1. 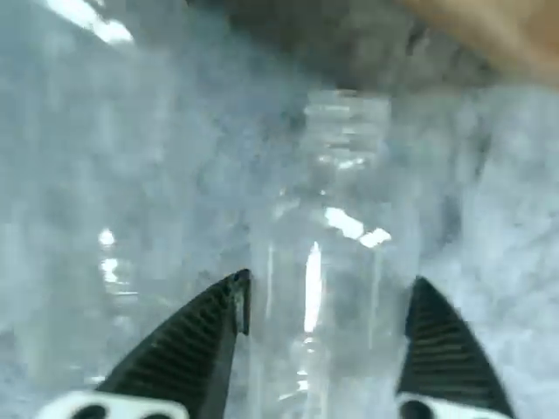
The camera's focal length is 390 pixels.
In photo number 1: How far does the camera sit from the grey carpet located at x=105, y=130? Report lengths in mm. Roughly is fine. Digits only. 113
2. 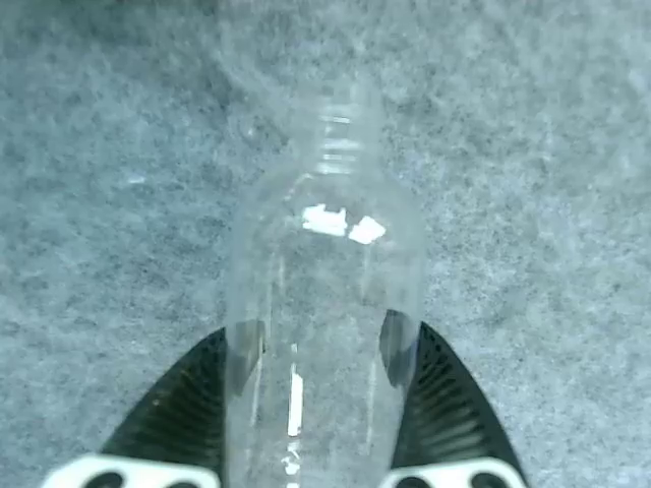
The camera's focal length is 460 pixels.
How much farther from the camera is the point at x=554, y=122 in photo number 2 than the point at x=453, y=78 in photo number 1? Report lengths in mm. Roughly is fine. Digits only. 35
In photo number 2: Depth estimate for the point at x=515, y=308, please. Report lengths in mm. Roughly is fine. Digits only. 147
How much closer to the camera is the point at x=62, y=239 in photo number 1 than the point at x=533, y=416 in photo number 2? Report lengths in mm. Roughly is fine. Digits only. 27
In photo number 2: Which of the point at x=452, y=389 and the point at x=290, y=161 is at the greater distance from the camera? point at x=290, y=161
